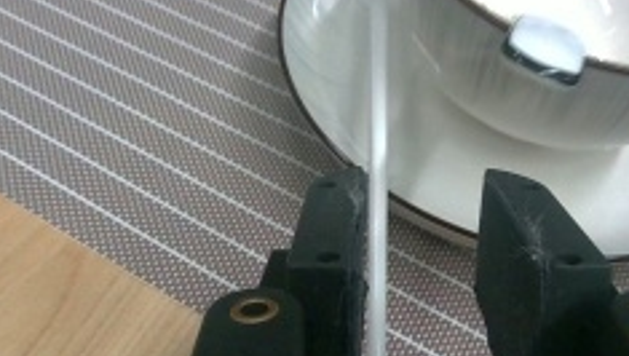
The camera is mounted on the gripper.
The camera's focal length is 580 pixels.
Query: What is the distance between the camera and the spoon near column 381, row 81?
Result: 181 millimetres
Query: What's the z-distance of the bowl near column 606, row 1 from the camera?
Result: 206 millimetres
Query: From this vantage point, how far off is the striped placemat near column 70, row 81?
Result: 228 millimetres
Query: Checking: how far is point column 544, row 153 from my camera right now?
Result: 202 millimetres
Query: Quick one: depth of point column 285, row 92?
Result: 228 millimetres
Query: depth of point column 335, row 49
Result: 221 millimetres
